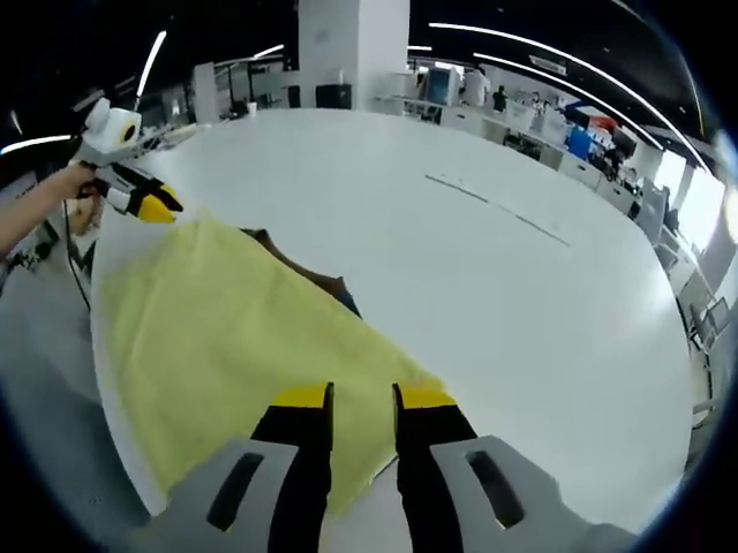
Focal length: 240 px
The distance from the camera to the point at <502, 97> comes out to 367.4 cm.
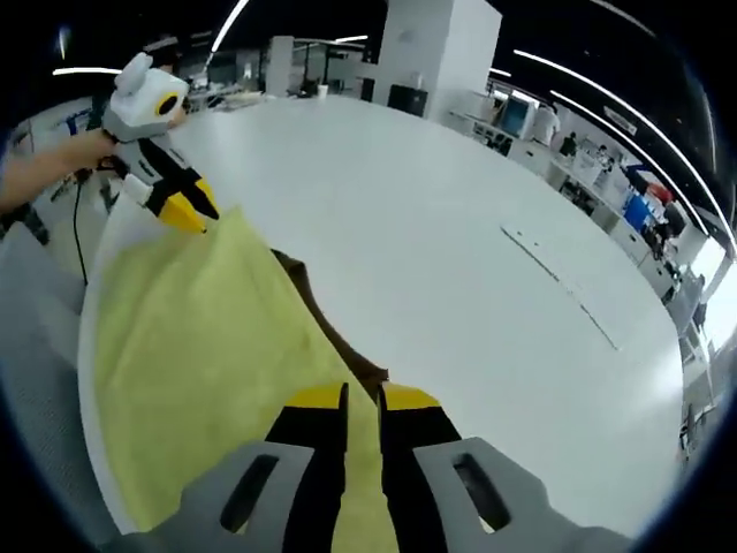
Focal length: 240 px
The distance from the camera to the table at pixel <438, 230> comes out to 29.9 cm.
